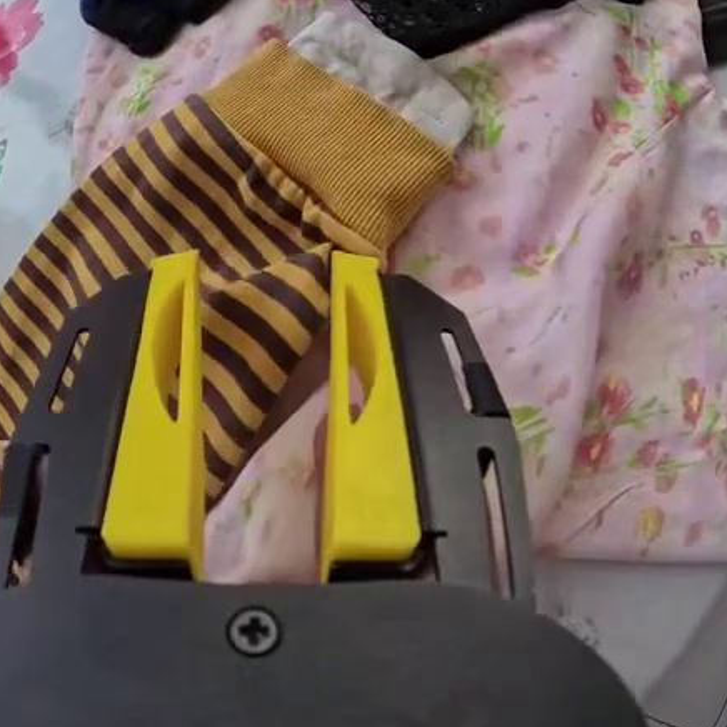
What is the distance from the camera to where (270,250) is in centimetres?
19.9

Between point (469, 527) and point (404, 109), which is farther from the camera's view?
point (404, 109)

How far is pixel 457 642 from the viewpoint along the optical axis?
5.4cm

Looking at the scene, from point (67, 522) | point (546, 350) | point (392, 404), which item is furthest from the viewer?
point (546, 350)

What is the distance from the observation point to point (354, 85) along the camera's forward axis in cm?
19.1

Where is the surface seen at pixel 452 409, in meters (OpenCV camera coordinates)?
(0.016, 0.008, 0.086)

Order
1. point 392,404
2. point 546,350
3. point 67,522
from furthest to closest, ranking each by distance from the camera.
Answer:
point 546,350 > point 392,404 > point 67,522

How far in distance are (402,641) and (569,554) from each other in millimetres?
165

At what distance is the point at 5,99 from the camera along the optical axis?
233 mm

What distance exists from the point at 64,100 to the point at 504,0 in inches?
11.26

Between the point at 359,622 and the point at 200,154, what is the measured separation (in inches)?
7.86

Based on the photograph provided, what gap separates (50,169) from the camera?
8.81 inches

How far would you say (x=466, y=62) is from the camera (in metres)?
0.205

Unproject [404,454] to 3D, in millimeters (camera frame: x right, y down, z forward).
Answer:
(7, 15, 78)

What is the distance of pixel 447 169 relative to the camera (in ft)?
0.633

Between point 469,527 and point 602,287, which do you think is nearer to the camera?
point 469,527

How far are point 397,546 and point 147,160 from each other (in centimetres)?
20.6

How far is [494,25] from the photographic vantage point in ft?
0.669

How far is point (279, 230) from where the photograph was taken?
19.8 centimetres

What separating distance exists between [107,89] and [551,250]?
27.0 cm

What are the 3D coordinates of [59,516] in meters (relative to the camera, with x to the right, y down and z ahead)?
(-0.043, 0.025, 0.058)

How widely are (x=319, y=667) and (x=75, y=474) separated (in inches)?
1.81

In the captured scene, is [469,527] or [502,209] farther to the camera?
[502,209]
